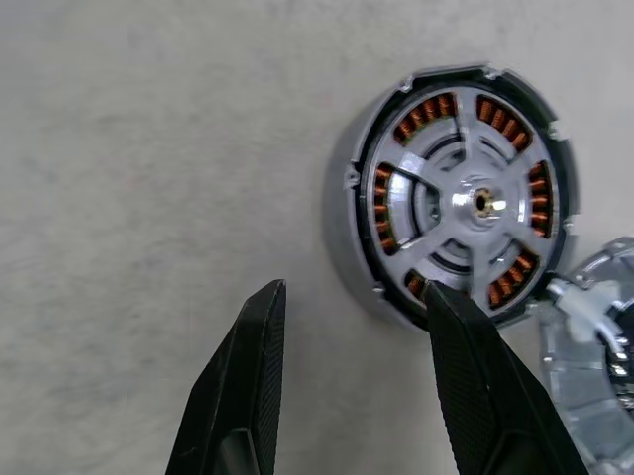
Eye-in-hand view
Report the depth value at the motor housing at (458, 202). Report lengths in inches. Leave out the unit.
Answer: 4.9
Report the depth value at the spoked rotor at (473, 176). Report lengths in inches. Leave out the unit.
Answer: 5.0
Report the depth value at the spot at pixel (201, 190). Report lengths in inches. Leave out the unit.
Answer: 4.6
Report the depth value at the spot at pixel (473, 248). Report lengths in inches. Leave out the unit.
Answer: 5.0
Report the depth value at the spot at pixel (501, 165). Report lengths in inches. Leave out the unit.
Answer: 5.2
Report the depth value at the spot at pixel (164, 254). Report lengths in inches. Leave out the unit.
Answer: 4.3
